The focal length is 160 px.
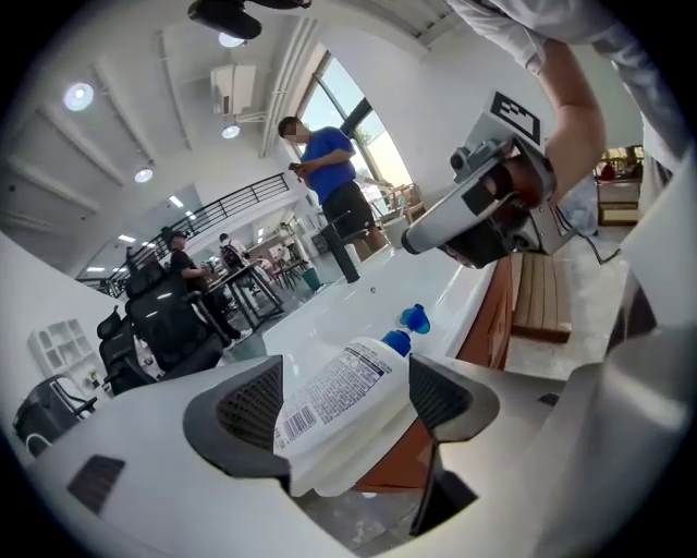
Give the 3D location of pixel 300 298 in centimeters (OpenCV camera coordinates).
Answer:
(-75.6, 36.6, 253.9)

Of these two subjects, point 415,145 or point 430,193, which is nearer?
point 415,145

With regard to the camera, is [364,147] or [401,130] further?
[364,147]

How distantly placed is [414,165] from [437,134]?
656 mm

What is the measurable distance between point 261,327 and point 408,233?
7.928 ft

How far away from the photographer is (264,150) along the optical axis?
509.9 centimetres

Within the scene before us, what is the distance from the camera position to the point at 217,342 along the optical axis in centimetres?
73.9

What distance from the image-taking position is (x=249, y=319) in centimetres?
191.2

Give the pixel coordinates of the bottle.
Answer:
(327, 398)

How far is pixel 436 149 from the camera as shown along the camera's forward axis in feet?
6.290

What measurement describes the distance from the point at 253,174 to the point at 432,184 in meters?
6.358

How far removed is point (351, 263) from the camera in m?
0.483

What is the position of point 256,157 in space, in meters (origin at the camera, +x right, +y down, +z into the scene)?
(-3.627, -4.708, 5.200)

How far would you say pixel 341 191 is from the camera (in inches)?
45.26

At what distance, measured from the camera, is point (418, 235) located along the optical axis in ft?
0.427

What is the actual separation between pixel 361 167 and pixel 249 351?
4.313 meters

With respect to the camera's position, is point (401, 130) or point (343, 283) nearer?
point (343, 283)

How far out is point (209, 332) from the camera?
91.8 cm
